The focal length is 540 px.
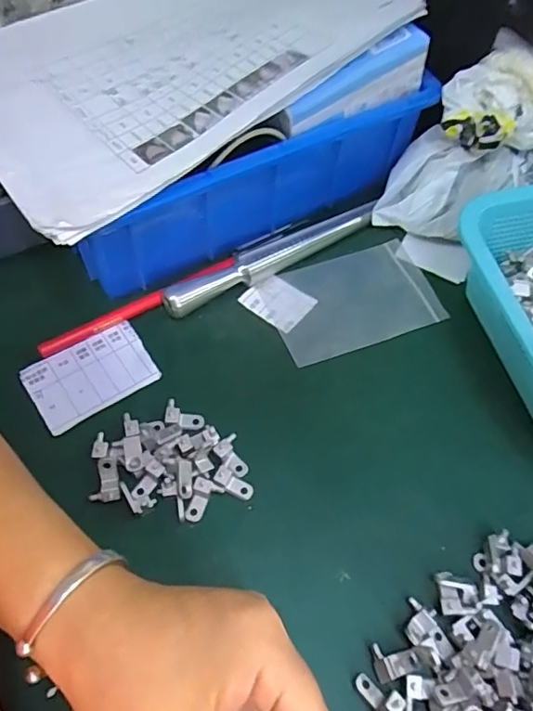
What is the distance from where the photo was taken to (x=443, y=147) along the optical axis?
0.404 m

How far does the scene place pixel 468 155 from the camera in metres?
0.388

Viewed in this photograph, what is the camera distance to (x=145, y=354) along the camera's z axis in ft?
1.212

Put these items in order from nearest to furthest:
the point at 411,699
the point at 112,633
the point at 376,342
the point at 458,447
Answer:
the point at 112,633
the point at 411,699
the point at 458,447
the point at 376,342

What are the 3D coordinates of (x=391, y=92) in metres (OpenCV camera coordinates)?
(0.088, -0.186, 0.382)

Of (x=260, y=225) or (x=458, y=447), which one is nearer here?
(x=458, y=447)

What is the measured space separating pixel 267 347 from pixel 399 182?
0.550 feet

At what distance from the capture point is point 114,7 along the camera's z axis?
1.424 feet

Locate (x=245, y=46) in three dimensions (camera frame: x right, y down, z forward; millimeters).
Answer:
(-15, -215, 376)

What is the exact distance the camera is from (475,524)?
317 mm

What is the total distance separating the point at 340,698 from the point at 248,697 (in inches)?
4.05

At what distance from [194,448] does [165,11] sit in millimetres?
340

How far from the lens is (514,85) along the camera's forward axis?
377 millimetres

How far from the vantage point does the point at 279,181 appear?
0.378 meters

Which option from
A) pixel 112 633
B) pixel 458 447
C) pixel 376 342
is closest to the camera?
pixel 112 633

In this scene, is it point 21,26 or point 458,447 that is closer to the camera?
point 458,447

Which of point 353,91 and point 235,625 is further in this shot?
point 353,91

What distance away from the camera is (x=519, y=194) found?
1.155 feet

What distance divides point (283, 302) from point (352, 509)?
156mm

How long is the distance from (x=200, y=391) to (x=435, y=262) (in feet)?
0.689

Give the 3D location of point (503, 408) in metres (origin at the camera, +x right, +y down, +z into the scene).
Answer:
(0.157, 0.035, 0.357)

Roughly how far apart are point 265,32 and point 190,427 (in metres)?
0.279

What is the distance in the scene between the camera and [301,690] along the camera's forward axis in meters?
0.190
